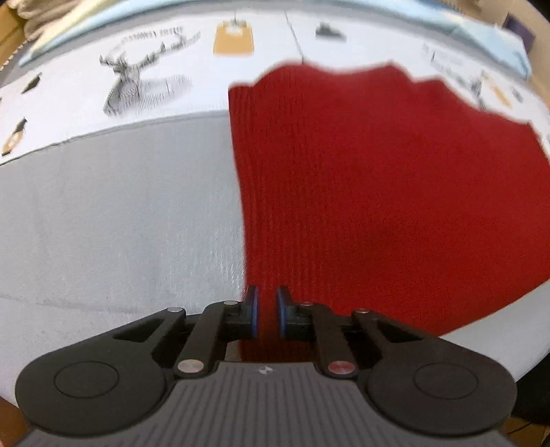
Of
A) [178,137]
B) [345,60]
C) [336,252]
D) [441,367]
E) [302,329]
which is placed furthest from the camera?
[345,60]

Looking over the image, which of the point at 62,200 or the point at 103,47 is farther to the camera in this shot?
the point at 103,47

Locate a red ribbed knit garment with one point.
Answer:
(395, 192)

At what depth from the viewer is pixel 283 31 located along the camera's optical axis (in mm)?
346

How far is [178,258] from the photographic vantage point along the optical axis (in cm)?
20.5

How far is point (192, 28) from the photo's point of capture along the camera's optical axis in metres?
0.344

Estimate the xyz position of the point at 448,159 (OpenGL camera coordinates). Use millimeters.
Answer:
(217, 85, -244)

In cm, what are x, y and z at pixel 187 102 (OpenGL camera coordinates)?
(-9.6, 15.4, -26.9)

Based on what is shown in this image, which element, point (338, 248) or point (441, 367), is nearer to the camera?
point (441, 367)

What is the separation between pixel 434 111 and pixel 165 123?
1.131ft

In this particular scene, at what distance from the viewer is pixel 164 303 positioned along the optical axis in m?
0.191

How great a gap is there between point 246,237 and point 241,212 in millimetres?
29

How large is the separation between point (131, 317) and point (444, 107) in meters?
0.451

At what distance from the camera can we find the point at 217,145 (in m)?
0.246

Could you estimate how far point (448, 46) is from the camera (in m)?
0.416

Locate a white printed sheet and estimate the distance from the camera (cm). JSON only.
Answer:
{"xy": [154, 75], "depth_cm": 29.0}

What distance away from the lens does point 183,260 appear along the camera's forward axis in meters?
0.205

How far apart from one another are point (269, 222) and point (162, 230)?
9.5 cm

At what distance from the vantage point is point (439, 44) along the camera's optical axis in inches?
16.08
